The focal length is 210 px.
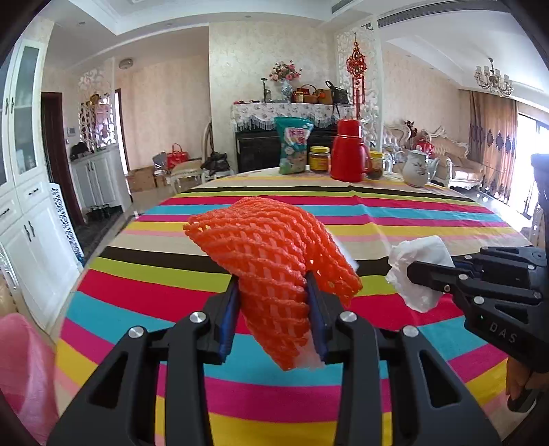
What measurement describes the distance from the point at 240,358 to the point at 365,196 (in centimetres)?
57.9

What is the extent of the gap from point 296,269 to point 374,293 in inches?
9.21

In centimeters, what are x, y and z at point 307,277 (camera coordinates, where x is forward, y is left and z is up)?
(10.5, -1.7, -2.6)

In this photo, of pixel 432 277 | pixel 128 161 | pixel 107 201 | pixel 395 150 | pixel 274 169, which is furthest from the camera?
pixel 128 161

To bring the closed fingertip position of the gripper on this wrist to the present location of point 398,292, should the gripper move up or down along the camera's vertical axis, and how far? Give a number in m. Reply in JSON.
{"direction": "down", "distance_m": 0.020}

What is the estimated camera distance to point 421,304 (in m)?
0.122

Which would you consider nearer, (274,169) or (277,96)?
(274,169)

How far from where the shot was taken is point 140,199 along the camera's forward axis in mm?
2988

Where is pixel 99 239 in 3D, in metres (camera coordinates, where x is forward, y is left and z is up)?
(1.889, 2.083, -0.161)

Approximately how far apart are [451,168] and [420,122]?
1075 millimetres

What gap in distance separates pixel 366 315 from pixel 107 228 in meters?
2.951

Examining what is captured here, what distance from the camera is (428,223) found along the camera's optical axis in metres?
0.451

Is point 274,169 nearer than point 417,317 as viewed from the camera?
No

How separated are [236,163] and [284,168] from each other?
1.923 metres

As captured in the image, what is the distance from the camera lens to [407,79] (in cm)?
254.5

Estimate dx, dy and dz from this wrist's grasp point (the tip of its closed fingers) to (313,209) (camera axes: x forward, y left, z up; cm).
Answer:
(40.7, -10.1, 7.7)

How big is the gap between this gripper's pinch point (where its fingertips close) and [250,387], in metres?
0.135

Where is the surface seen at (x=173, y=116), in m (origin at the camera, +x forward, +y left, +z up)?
(3.208, 1.846, 2.015)

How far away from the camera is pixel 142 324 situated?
227mm

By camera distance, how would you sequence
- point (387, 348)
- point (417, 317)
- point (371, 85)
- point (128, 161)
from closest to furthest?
point (387, 348), point (417, 317), point (371, 85), point (128, 161)

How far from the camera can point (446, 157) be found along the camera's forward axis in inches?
105.64

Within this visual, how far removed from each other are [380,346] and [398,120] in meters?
4.002

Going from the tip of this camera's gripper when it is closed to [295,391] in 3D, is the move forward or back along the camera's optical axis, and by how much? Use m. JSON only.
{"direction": "forward", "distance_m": 0.031}

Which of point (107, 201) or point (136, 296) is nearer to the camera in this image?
point (136, 296)

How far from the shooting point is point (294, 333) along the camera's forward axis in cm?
9.4

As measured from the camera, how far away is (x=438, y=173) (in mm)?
2819

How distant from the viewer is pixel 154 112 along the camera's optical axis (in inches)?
120.90
